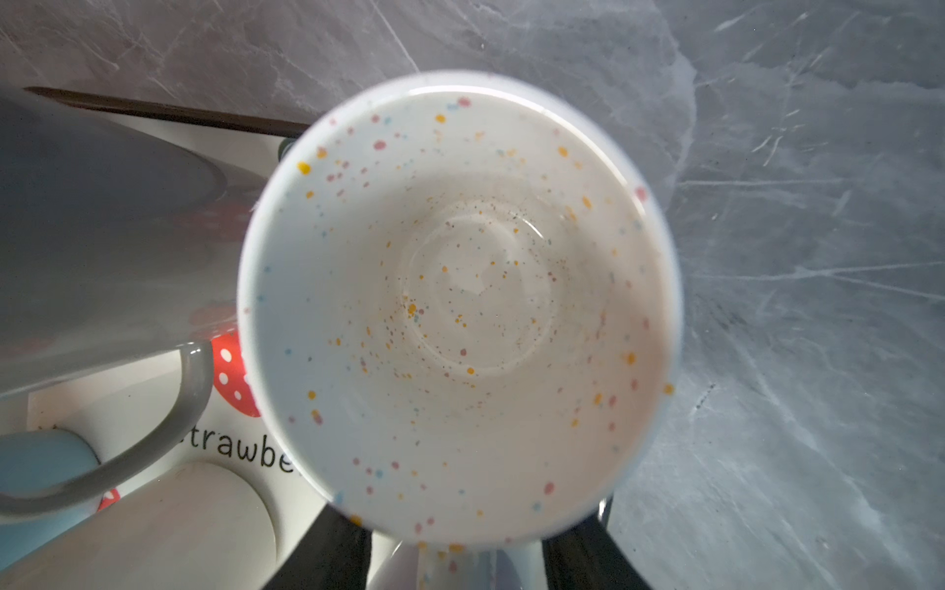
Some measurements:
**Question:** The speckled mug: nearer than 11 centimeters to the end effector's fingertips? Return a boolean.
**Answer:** true

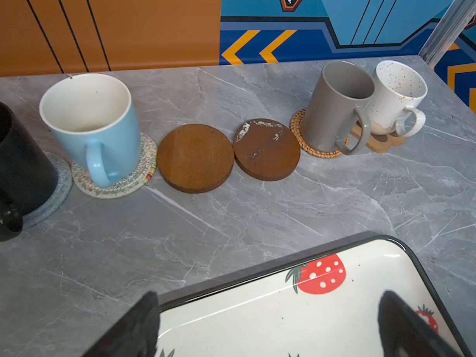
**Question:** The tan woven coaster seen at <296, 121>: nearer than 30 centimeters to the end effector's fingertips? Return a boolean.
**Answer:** false

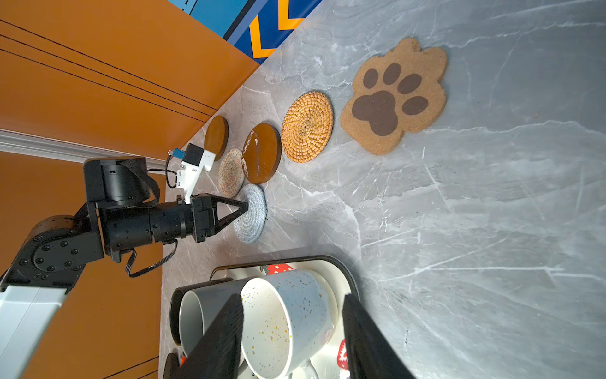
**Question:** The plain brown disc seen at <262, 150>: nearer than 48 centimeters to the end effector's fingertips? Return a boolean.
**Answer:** true

